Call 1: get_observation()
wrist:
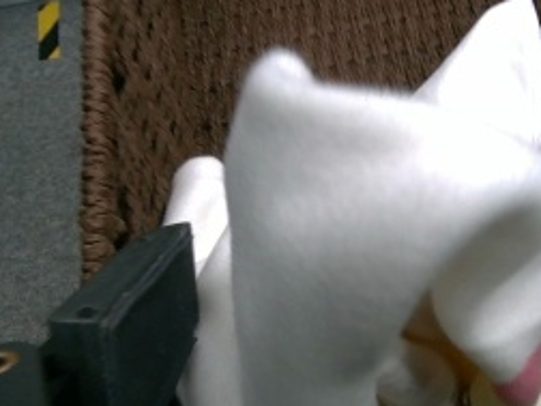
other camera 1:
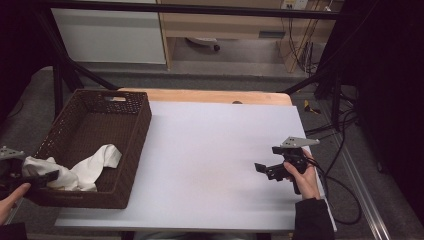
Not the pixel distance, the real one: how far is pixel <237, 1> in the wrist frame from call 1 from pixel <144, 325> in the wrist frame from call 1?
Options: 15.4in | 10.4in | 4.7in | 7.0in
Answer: 10.4in
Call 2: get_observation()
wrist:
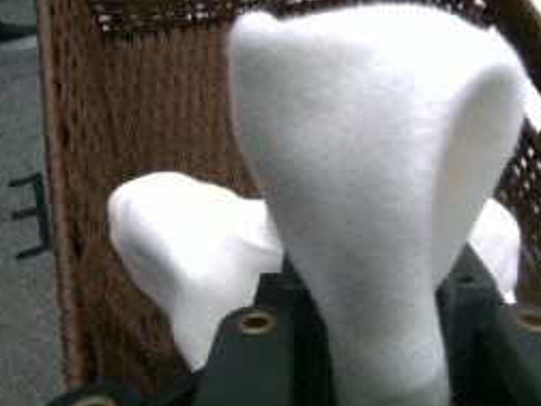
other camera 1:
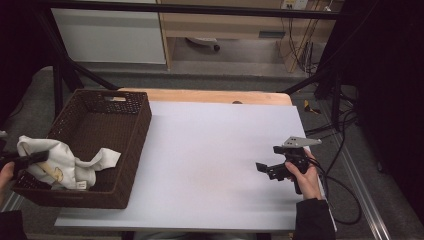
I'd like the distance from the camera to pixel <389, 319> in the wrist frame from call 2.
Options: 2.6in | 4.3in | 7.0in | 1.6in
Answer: 2.6in
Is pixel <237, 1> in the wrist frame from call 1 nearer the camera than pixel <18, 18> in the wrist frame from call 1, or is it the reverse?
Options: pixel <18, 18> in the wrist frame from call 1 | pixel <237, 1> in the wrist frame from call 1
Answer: pixel <237, 1> in the wrist frame from call 1
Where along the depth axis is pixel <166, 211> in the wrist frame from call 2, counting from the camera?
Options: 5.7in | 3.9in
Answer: 5.7in
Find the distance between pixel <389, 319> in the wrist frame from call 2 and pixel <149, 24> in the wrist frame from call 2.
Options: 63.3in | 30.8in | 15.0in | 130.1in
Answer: 15.0in
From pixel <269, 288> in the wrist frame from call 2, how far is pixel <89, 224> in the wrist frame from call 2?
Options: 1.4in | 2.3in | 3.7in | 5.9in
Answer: 5.9in
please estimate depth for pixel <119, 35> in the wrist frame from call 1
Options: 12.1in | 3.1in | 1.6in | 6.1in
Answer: 6.1in
